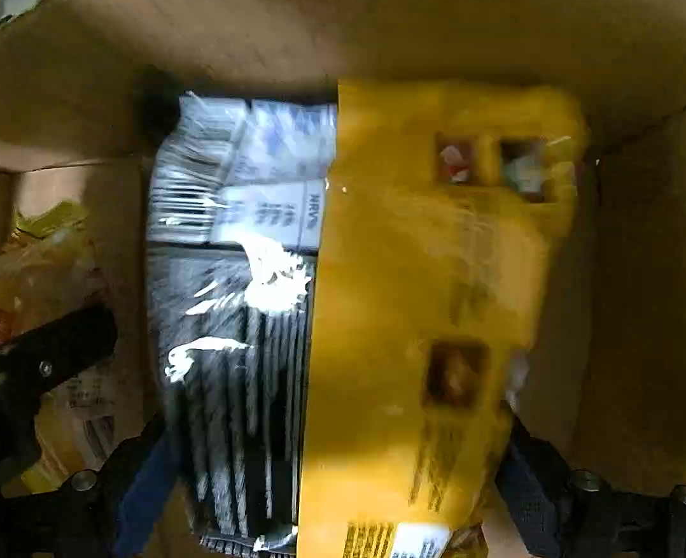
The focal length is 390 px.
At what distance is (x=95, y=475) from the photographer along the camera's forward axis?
0.222ft

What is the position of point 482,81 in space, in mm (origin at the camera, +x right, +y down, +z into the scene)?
(35, -49, 85)

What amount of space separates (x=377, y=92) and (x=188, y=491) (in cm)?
11.6

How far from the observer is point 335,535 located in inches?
3.47

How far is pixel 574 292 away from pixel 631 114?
0.07 metres

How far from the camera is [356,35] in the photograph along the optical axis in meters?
0.07

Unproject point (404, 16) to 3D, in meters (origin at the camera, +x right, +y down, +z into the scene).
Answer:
(0.012, -0.051, 0.064)

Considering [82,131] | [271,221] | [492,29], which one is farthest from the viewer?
[82,131]

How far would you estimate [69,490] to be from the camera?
60 mm

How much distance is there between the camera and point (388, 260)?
81mm

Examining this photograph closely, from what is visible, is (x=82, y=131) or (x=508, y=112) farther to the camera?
(x=82, y=131)

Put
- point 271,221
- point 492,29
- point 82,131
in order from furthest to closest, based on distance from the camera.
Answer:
1. point 82,131
2. point 271,221
3. point 492,29

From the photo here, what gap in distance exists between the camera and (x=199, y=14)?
62 mm

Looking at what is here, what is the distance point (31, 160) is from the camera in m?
0.14

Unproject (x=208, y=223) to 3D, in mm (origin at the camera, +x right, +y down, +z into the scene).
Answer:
(-31, -13, 87)

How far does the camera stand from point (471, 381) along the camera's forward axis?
0.265 ft

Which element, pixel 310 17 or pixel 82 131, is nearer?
pixel 310 17

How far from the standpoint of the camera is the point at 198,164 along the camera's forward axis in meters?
0.09

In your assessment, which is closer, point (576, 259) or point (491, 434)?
point (491, 434)

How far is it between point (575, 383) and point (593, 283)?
0.134 feet

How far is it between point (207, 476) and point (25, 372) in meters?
0.06

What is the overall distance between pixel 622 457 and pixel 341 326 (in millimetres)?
105
